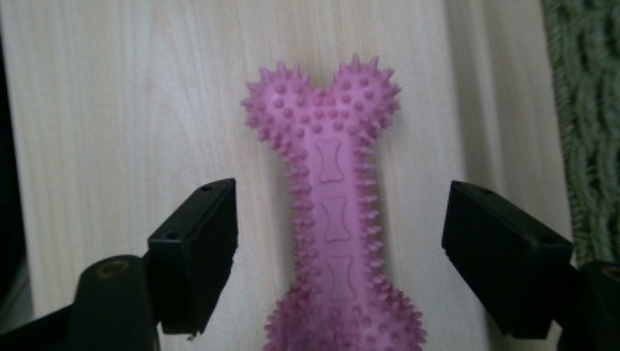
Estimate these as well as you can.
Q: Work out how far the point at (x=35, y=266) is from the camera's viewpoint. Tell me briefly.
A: 13.9 centimetres.
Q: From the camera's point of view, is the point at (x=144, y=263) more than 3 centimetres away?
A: Yes
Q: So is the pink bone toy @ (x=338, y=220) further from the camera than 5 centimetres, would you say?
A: Yes
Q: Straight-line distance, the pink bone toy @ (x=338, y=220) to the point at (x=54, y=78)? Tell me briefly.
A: Just about 14.1 centimetres.
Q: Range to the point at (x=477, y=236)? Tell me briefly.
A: Maybe 8.4 centimetres.
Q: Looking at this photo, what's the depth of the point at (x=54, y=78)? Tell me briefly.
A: Somewhere near 14.1 centimetres.
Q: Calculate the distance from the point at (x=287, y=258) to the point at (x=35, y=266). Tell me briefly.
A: Around 11.1 centimetres, point to point.
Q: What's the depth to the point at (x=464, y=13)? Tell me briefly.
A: Maybe 14.1 centimetres.
